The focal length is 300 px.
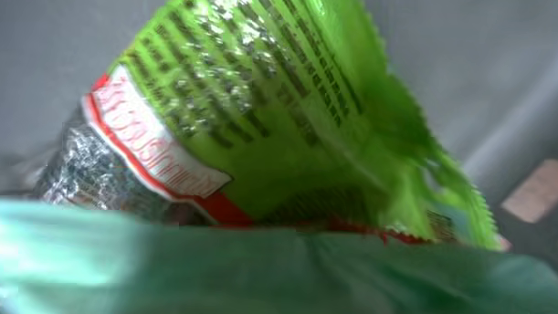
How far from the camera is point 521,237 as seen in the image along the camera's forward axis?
11.1 cm

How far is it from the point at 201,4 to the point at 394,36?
0.07 meters

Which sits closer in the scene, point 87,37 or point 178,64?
point 178,64

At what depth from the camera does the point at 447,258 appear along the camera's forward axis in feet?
0.27

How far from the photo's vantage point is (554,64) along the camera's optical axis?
117 mm

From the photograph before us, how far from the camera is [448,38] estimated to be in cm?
11.3

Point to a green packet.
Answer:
(290, 109)

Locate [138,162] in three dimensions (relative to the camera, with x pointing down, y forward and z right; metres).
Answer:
(0.001, 0.077, -0.036)

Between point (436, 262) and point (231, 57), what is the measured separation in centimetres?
7.6

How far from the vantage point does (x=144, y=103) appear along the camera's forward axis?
2.91 inches

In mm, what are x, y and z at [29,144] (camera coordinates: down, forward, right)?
(-4, 107, -90)

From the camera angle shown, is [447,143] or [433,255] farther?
[447,143]

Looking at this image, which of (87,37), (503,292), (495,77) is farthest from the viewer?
(495,77)

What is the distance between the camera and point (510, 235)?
0.373 feet

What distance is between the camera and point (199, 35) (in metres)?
0.07

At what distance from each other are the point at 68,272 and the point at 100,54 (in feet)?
0.23

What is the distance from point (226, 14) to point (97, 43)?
5.5 centimetres

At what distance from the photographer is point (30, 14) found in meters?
0.09
